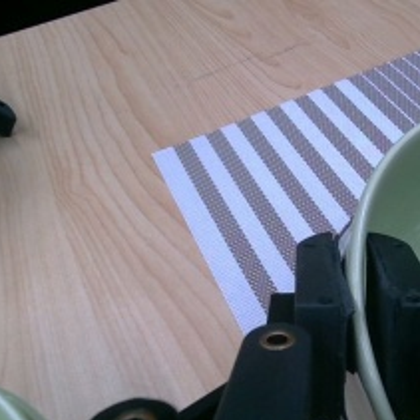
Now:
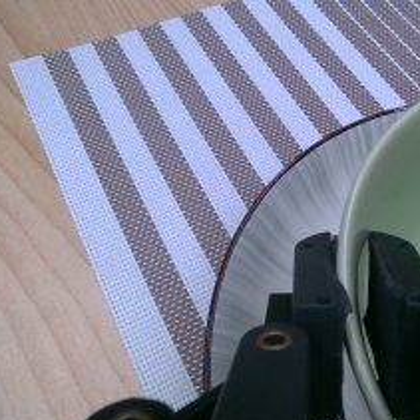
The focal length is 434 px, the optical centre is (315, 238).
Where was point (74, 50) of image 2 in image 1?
[193, 141]
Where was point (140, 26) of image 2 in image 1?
[237, 120]
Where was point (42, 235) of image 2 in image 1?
[185, 270]
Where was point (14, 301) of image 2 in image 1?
[172, 313]
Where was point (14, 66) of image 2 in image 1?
[155, 155]
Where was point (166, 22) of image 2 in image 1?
[255, 116]
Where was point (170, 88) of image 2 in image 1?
[261, 164]
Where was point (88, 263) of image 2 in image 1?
[217, 287]
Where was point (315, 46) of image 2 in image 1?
[364, 126]
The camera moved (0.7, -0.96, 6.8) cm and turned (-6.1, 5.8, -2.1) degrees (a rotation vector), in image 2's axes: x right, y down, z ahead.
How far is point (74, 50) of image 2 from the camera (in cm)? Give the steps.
Match in image 1: (193, 141)
Lens distortion: small
Corrected for the turn = (193, 141) rotated by (6.1, -5.8, 2.1) degrees = (144, 81)
Shift in x = 144 - 74 = 70 px
Pixels from centre = 144 - 315 = -171 px
Depth = (focal length * move right - pixels from centre * move ahead) / shift = (434 * 0.7 - (-171) * 6.8) / 70 = (303.8 - (-1162.8)) / 70 = 1466.6 / 70 = 21.0 cm
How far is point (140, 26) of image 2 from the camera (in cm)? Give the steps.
Match in image 1: (237, 120)
Lens distortion: small
Corrected for the turn = (237, 120) rotated by (6.1, -5.8, 2.1) degrees = (192, 61)
Shift in x = 192 - 140 = 52 px
Pixels from centre = 192 - 315 = -123 px
Depth = (focal length * move right - pixels from centre * move ahead) / shift = (434 * 0.7 - (-123) * 6.8) / 52 = (303.8 - (-836.4)) / 52 = 1140.2 / 52 = 21.9 cm
